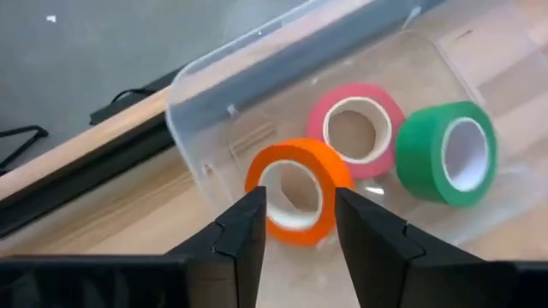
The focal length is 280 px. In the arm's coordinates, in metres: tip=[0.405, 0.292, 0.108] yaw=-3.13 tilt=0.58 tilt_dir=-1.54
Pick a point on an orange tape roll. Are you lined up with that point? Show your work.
Orange tape roll: at (296, 184)
Where the gripper would land: (294, 211)
Error right in the image: about 0.002 m
Error up in the image: about 0.018 m
Image right, in the arm's axes = (cos(yaw), sin(yaw)) = (cos(-3.13), sin(-3.13)) = (-1.000, -0.012)
Image up, in the arm's axes = (-sin(yaw), cos(yaw)) = (0.012, -1.000)
Move = error right * image right + error up * image up = 0.002 * (-1.000, -0.012) + 0.018 * (0.012, -1.000) = (-0.002, -0.018) m
Goal = tip + move = (0.405, 0.292) + (-0.002, -0.018) = (0.403, 0.274) m
Distance to move = sqrt((-0.002)^2 + (-0.018)^2) = 0.018 m
Lined up (within 0.02 m)? 0.018 < 0.02, so yes
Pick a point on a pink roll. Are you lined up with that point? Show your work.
Pink roll: at (354, 127)
Where the gripper would land: (294, 211)
Error right in the image: about 0.043 m
Error up in the image: about 0.056 m
Image right, in the arm's axes = (cos(yaw), sin(yaw)) = (cos(-3.13), sin(-3.13)) = (-1.000, -0.012)
Image up, in the arm's axes = (-sin(yaw), cos(yaw)) = (0.012, -1.000)
Move = error right * image right + error up * image up = 0.043 * (-1.000, -0.012) + 0.056 * (0.012, -1.000) = (-0.042, -0.057) m
Goal = tip + move = (0.405, 0.292) + (-0.042, -0.057) = (0.363, 0.235) m
Distance to move = sqrt((-0.042)^2 + (-0.057)^2) = 0.071 m
Lined up (within 0.02 m)? 0.071 >= 0.02, so no
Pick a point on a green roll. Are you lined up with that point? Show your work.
Green roll: at (446, 153)
Where the gripper would land: (294, 211)
Error right in the image: about 0.088 m
Error up in the image: about 0.031 m
Image right, in the arm's axes = (cos(yaw), sin(yaw)) = (cos(-3.13), sin(-3.13)) = (-1.000, -0.012)
Image up, in the arm's axes = (-sin(yaw), cos(yaw)) = (0.012, -1.000)
Move = error right * image right + error up * image up = 0.088 * (-1.000, -0.012) + 0.031 * (0.012, -1.000) = (-0.088, -0.032) m
Goal = tip + move = (0.405, 0.292) + (-0.088, -0.032) = (0.317, 0.260) m
Distance to move = sqrt((-0.088)^2 + (-0.032)^2) = 0.094 m
Lined up (within 0.02 m)? 0.094 >= 0.02, so no
